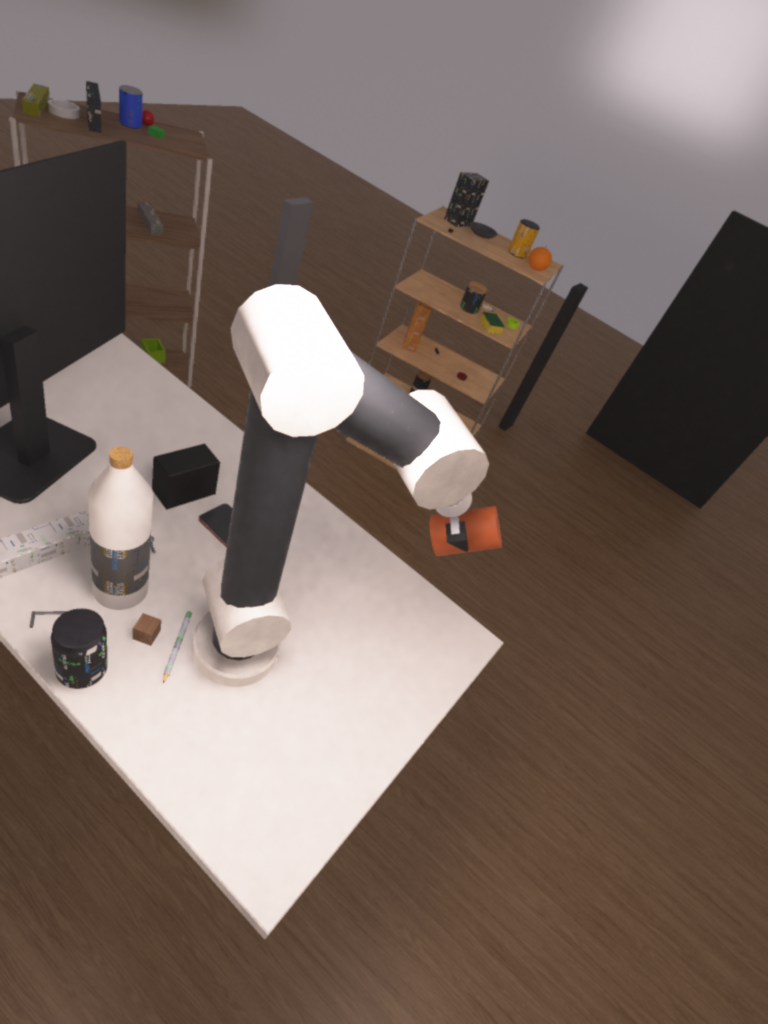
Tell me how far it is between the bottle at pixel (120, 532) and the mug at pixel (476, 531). 55 cm.
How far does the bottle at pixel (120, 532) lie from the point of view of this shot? 90 cm.
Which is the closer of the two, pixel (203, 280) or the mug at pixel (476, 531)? The mug at pixel (476, 531).
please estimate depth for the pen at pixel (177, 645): 101 cm.
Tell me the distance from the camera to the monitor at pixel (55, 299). 108 cm.
